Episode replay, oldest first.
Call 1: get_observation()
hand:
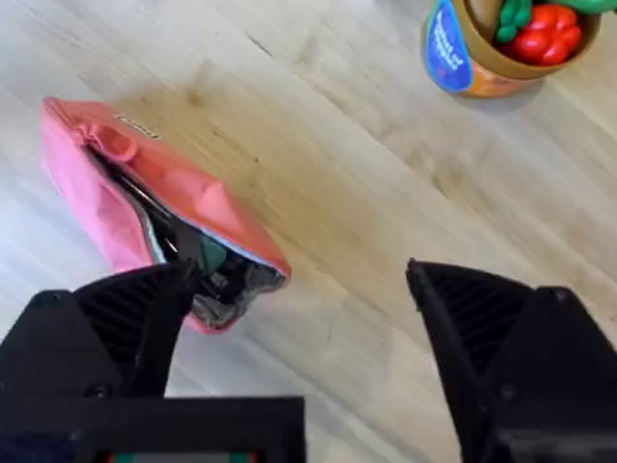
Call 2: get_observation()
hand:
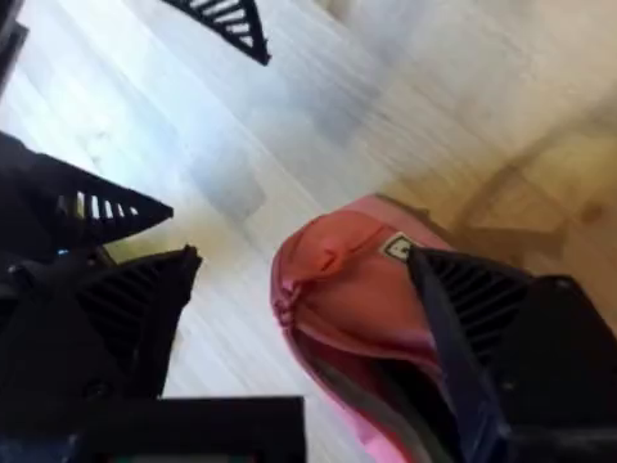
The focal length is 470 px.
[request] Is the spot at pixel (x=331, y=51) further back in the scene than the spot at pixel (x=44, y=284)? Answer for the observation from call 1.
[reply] Yes.
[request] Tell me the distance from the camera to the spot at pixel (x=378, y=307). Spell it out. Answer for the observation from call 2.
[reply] Twenty-one centimetres.
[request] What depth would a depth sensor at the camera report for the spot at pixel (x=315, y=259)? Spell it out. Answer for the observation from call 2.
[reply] Twenty centimetres.
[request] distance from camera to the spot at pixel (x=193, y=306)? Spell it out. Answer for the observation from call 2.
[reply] Thirty-seven centimetres.
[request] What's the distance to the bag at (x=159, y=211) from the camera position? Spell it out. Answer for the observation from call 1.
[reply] Thirty-five centimetres.
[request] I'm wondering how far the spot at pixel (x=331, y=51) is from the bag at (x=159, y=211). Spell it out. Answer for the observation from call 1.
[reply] Twenty-five centimetres.
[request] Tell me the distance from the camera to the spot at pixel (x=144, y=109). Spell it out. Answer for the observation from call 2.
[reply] Thirty-seven centimetres.
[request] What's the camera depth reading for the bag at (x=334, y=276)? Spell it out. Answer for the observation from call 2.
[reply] Twenty centimetres.
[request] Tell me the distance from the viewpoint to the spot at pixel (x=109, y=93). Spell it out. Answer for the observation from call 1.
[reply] Forty-two centimetres.
